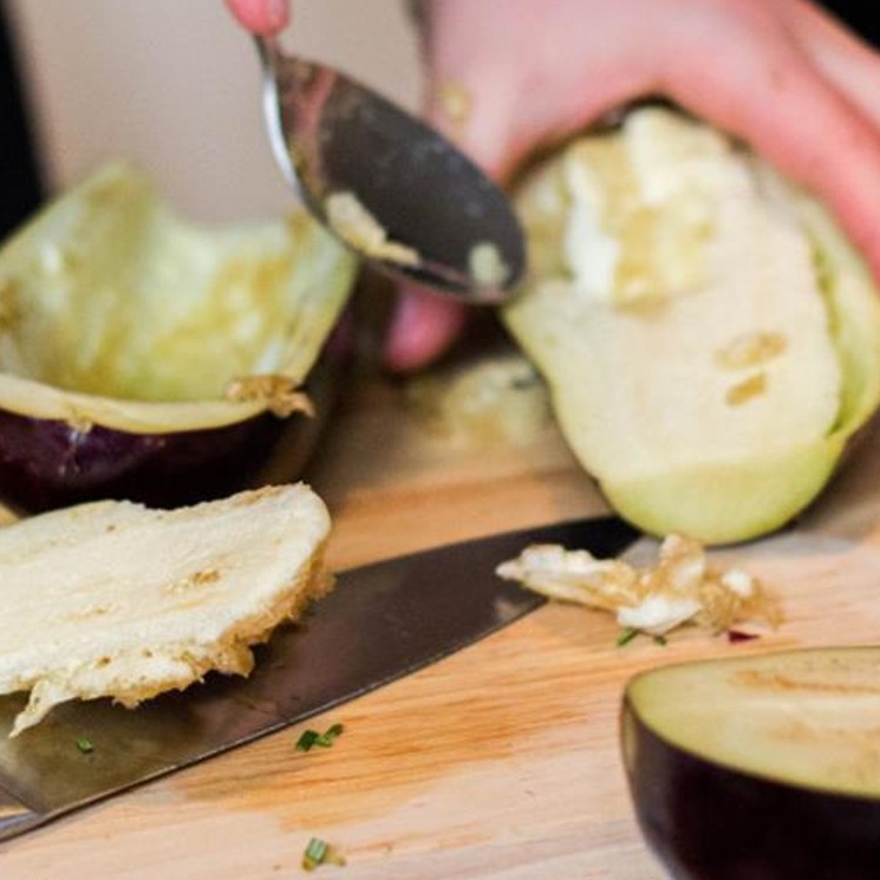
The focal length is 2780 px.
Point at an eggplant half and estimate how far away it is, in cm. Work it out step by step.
Position in the image: (697, 325)
Edges: (600, 131), (790, 517)
Size in pixels = √((790 − 600)² + (517 − 131)²) = 430 px
True size ≈ 9.8 cm
Depth = focal length × true size / size in pixels = 2780 × 9.8 / 430 = 63.4 cm
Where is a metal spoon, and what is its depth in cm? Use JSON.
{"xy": [378, 169], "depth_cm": 64.3}
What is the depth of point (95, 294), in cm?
67.3
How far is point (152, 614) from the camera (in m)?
0.519
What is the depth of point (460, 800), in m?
0.509
